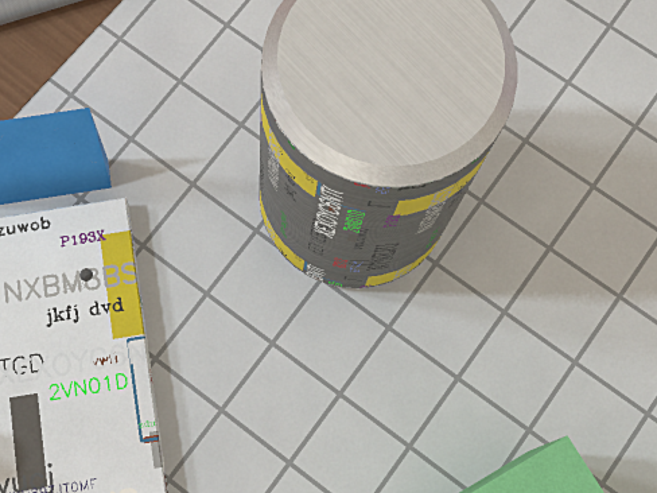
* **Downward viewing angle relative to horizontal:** 75°
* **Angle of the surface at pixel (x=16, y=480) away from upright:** 90°
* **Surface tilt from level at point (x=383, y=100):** 0°
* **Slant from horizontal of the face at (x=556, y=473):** 0°
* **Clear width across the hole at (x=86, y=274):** 5 mm
